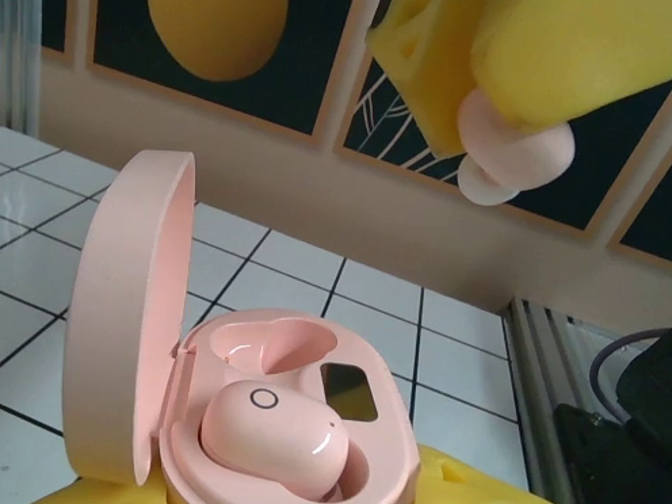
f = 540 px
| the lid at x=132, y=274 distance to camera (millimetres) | 64 |
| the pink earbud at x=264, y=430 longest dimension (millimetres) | 20 |
